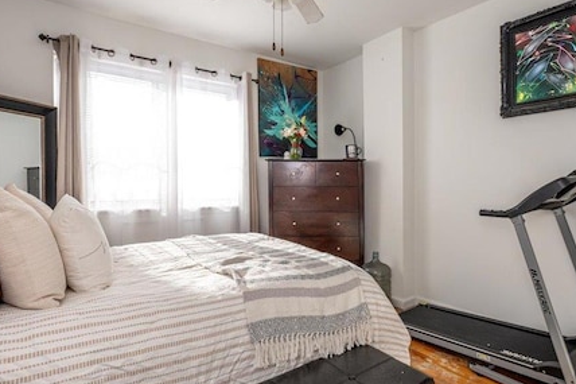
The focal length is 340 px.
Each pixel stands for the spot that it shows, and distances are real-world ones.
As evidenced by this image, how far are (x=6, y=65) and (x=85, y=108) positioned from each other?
569mm

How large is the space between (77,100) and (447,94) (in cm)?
306

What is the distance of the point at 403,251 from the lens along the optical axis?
313cm

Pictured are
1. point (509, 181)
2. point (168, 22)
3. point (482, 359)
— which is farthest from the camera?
point (168, 22)

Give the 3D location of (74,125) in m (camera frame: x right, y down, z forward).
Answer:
(-1.66, -0.52, 2.76)

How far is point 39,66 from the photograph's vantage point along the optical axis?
2752mm

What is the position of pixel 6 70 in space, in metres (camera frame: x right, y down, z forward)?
(-2.08, -0.90, 2.63)

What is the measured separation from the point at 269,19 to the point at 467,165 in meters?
2.10

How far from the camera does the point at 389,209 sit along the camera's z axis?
3244mm

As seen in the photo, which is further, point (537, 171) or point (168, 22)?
point (168, 22)

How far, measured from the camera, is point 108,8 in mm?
2809

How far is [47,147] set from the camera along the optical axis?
2723 mm

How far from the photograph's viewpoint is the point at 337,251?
10.7 feet

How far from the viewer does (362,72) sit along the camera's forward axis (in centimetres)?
368

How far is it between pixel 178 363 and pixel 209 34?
9.68 ft

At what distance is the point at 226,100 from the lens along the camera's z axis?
353 cm

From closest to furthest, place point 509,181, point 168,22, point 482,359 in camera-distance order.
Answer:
point 482,359 → point 509,181 → point 168,22

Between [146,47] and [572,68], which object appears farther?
[146,47]

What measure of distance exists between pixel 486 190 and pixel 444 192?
0.36 metres

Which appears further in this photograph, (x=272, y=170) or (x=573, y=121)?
(x=272, y=170)

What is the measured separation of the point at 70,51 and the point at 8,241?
2.15m

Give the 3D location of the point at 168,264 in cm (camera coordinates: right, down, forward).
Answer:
(-61, 38, 183)

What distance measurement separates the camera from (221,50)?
3.53m
